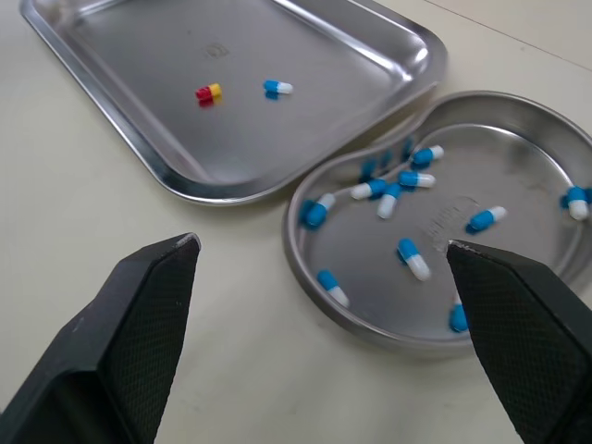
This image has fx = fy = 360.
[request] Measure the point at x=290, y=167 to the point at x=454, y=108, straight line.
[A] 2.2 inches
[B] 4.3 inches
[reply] [B]
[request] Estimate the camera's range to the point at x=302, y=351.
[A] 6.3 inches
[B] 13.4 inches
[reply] [A]
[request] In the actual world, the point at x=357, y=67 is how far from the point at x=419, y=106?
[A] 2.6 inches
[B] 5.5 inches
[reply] [A]
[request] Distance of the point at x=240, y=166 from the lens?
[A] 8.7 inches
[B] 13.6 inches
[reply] [A]
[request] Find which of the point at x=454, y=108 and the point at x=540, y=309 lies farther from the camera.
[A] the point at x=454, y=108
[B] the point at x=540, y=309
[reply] [A]
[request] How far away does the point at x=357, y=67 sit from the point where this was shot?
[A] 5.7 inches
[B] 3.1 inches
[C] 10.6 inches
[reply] [C]
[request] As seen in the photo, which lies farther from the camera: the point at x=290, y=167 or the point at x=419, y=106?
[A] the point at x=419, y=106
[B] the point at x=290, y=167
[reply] [A]
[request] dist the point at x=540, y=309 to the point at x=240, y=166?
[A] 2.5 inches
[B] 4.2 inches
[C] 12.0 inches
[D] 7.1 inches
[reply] [D]
